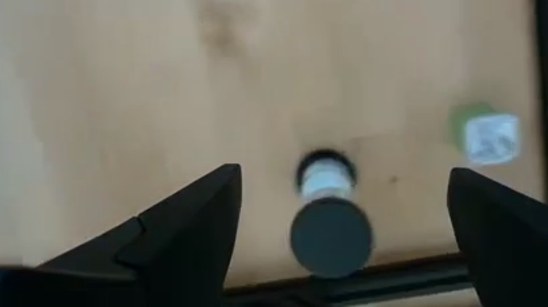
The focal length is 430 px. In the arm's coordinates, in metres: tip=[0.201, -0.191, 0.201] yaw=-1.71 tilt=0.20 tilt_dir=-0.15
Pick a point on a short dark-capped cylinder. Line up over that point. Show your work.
Short dark-capped cylinder: at (327, 214)
Going straight down, the gripper lands at: (318, 92)
Offset right in the image ~ 0.003 m
Offset up in the image ~ -0.056 m
Image right, in the arm's axes = (cos(yaw), sin(yaw)) = (cos(-1.71), sin(-1.71)) = (-0.139, -0.990)
Image up, in the arm's axes = (-sin(yaw), cos(yaw)) = (0.990, -0.139)
Move = offset right * image right + offset up * image up = 0.003 * (-0.139, -0.990) + (-0.056) * (0.990, -0.139) = (-0.056, 0.005) m
New position = tip + move = (0.201, -0.191) + (-0.056, 0.005) = (0.145, -0.186) m
Distance to move = sqrt((-0.056)**2 + 0.005**2) = 0.056 m
Lined up already (within 0.02 m)? 0.056 >= 0.02, so no
